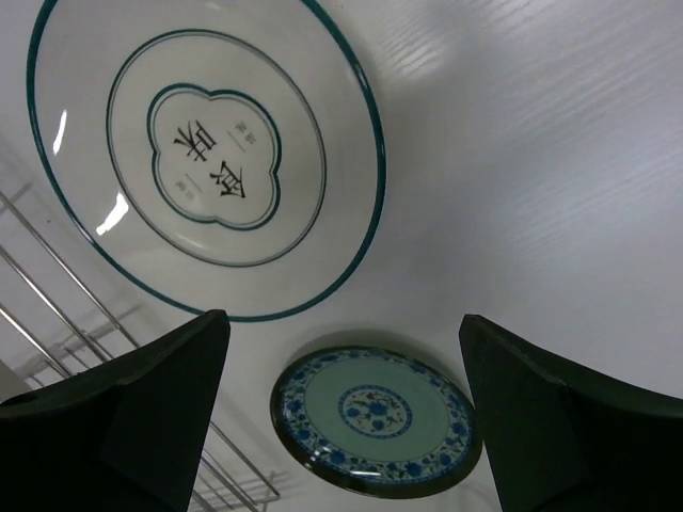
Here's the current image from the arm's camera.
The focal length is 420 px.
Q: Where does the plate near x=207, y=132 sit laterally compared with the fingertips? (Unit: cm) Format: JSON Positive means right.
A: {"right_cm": -7}
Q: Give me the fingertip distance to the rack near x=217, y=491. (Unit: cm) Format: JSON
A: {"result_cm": 35}
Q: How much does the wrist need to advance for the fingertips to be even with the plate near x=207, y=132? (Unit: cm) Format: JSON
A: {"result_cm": 13}
